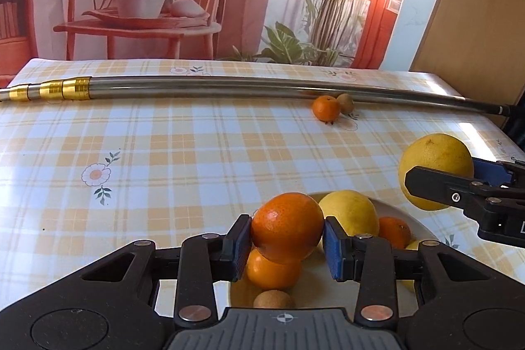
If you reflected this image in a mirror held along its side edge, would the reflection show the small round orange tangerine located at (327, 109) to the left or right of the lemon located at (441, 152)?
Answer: right
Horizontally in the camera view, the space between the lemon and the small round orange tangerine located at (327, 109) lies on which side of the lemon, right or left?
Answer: left
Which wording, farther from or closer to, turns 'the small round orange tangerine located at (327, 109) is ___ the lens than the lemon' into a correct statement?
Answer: farther from
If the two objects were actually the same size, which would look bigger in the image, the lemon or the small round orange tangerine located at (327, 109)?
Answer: the lemon
